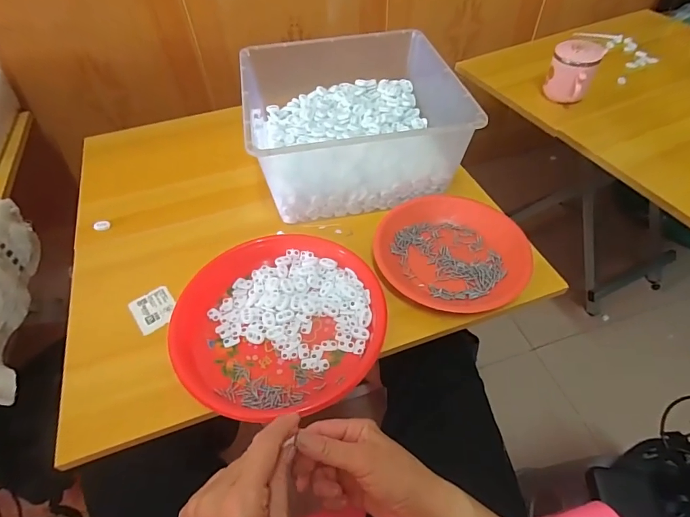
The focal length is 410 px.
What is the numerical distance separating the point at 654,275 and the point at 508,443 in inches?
24.10

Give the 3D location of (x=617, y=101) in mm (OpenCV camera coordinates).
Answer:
(587, -339, 880)

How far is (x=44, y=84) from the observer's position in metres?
0.822

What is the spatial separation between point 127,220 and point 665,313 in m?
1.230

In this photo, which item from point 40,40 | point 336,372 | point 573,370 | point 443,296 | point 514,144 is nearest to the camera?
point 336,372

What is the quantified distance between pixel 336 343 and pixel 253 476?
19.7 centimetres

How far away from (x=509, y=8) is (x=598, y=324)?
81.7 cm

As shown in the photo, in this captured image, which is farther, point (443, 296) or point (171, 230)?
point (171, 230)

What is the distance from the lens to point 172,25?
2.646ft

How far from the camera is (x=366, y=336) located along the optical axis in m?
0.468

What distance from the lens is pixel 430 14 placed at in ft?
3.136

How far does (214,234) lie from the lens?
2.027 feet

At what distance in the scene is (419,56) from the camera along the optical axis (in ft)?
2.182

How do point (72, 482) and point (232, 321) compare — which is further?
point (72, 482)

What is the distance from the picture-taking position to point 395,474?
32.4cm

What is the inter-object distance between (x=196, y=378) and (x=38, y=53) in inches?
29.93

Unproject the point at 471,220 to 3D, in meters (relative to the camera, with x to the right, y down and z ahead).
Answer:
(0.175, -0.052, 0.568)

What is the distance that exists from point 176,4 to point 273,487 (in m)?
0.857

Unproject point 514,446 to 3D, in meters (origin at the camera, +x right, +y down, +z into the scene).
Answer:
(0.354, 0.394, 0.856)

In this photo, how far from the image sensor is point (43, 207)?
2.906 feet

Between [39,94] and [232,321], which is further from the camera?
[39,94]

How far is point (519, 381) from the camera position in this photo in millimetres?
931

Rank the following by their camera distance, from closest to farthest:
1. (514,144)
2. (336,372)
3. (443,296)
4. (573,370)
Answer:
(336,372) < (443,296) < (573,370) < (514,144)
